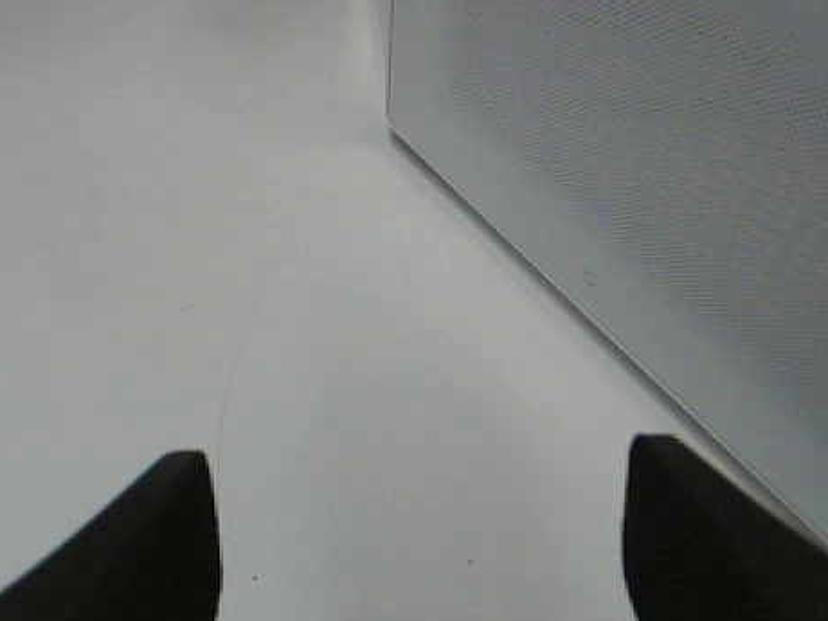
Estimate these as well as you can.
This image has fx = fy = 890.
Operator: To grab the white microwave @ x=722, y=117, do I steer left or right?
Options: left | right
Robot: right
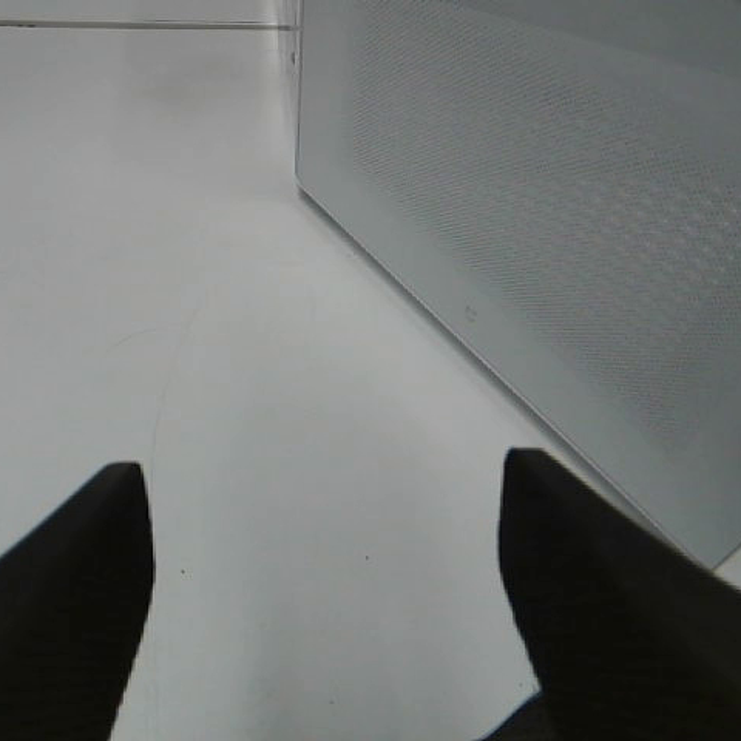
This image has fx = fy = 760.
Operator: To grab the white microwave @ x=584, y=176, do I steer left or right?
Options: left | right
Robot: right
